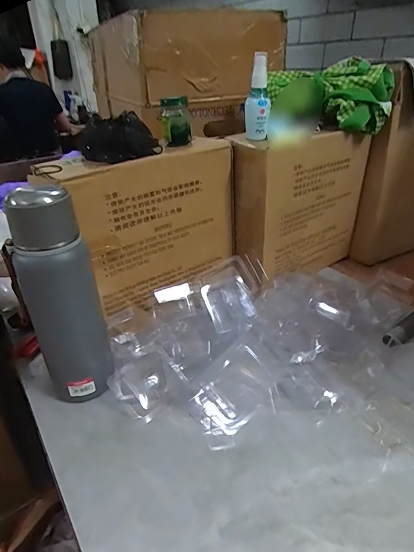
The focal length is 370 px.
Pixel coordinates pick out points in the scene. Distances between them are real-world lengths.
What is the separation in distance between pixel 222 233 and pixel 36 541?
0.590m

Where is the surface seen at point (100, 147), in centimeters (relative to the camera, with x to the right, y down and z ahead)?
(-14.4, -17.3, 50.4)

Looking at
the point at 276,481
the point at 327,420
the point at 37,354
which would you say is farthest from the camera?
the point at 37,354

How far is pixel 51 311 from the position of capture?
17.89 inches

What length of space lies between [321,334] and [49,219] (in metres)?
0.399

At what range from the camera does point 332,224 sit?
73.7 centimetres

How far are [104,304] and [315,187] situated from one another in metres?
0.412

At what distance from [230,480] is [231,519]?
4.0 cm

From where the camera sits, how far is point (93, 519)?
0.363 metres

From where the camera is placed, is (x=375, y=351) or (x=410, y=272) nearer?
(x=375, y=351)

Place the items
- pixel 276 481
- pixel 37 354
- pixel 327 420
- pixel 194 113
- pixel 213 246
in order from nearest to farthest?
pixel 276 481 < pixel 327 420 < pixel 37 354 < pixel 213 246 < pixel 194 113

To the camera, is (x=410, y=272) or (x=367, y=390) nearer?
(x=367, y=390)

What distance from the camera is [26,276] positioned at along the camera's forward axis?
425 millimetres

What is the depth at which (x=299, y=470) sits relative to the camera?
40.7 cm

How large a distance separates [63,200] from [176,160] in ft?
0.690

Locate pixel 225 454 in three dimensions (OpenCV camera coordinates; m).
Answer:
(0.021, 0.204, 0.426)

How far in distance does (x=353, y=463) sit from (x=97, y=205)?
43.1cm

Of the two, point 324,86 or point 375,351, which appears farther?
point 324,86

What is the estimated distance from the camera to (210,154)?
1.859 ft

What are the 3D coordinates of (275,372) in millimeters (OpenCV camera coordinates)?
(93, 131, 509)

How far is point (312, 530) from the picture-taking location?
1.161 feet

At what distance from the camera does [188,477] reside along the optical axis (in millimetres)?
404

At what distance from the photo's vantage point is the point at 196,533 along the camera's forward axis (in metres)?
0.355
